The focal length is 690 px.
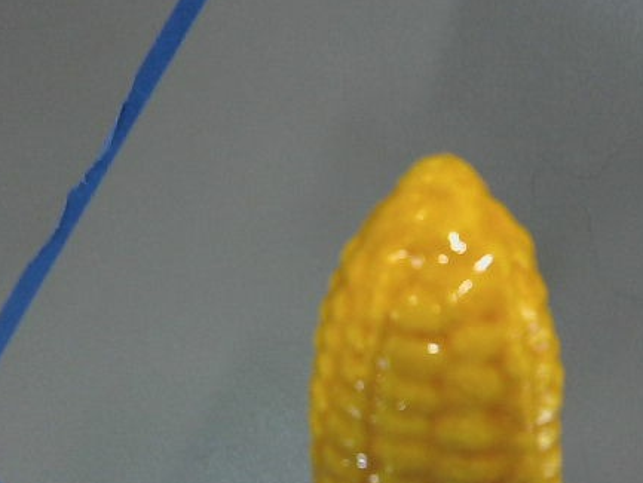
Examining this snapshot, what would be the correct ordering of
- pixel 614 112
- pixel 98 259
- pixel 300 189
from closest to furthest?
pixel 614 112, pixel 300 189, pixel 98 259

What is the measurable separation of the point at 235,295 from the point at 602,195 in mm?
155

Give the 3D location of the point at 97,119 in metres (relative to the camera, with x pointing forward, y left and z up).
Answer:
(0.297, 0.096, 0.052)

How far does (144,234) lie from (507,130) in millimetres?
158

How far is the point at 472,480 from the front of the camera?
180 mm

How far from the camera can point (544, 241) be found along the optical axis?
269mm

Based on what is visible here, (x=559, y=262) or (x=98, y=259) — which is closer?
(x=559, y=262)

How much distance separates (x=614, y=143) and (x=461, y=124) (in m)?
0.059

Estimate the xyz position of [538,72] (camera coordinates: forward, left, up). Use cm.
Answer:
(26.0, -8.4, 6.5)

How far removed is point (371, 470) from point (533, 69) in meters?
0.163

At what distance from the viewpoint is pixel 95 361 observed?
31.3 centimetres

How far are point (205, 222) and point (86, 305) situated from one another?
67mm

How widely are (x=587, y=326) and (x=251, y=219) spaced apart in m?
0.143

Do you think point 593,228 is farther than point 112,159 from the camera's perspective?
No

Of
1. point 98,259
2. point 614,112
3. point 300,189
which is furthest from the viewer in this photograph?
point 98,259

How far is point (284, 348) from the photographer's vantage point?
29.5cm

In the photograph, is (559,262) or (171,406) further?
(171,406)

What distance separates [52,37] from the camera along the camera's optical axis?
0.296 m

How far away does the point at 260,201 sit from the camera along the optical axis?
0.288 meters

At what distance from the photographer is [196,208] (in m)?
0.294

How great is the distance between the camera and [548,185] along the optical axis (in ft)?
0.871

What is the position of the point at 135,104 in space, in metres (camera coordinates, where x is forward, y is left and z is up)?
(0.292, 0.078, 0.058)

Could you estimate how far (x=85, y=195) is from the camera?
0.993 ft
